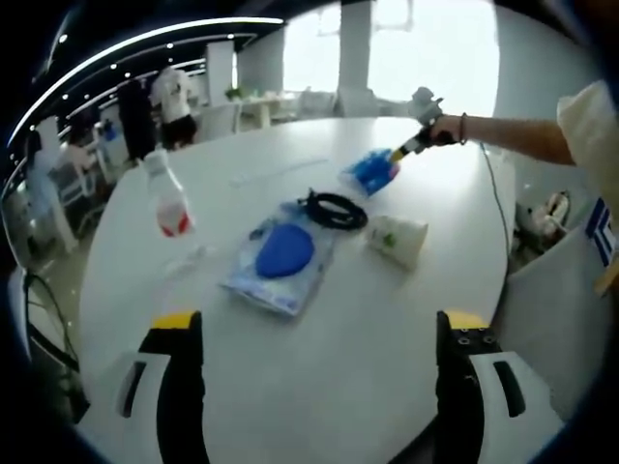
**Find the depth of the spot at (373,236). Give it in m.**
Roughly 0.295 metres.

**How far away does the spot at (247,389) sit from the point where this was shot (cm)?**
Roughly 14.9 centimetres from the viewpoint.

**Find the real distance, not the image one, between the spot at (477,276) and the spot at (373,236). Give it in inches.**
Estimated: 7.9 inches.

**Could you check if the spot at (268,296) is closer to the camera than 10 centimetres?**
No.

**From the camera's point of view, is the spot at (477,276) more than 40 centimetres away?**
No.

